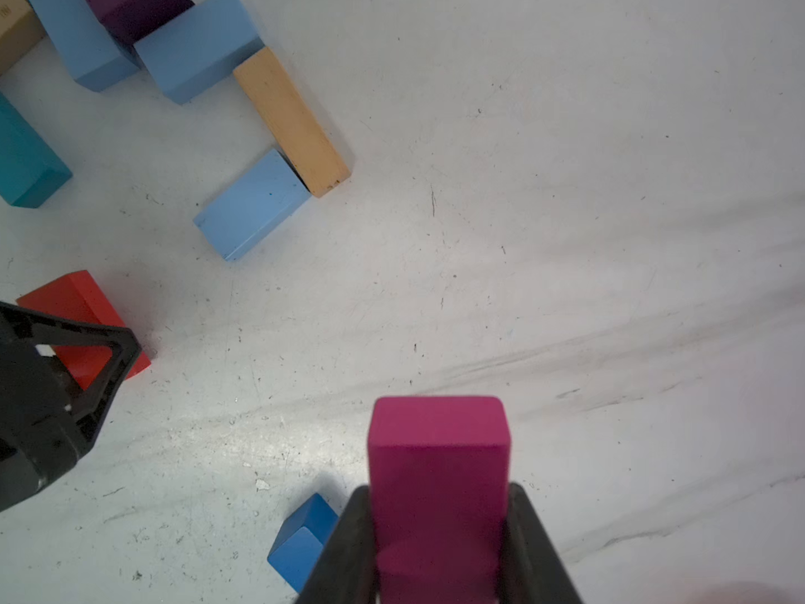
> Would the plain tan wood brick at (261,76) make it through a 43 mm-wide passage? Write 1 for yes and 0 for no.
1
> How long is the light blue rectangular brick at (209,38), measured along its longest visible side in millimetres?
about 59 mm
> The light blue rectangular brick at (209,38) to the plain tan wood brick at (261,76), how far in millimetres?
about 31 mm
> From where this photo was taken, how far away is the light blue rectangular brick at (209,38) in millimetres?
about 201 mm
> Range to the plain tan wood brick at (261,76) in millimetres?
about 205 mm
